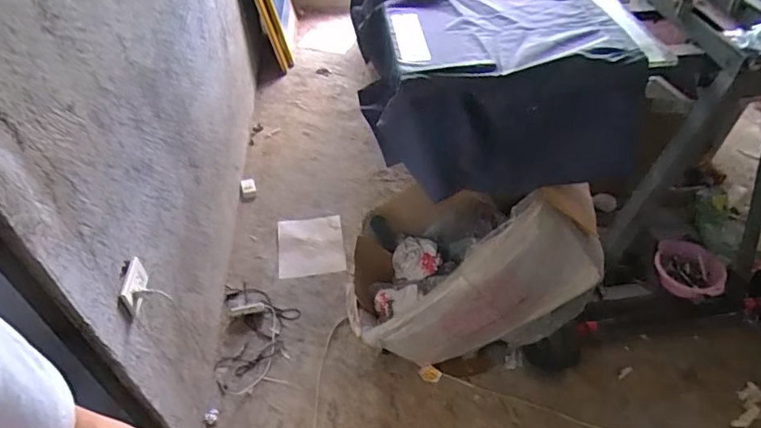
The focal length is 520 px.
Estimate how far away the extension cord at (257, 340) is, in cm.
169.5
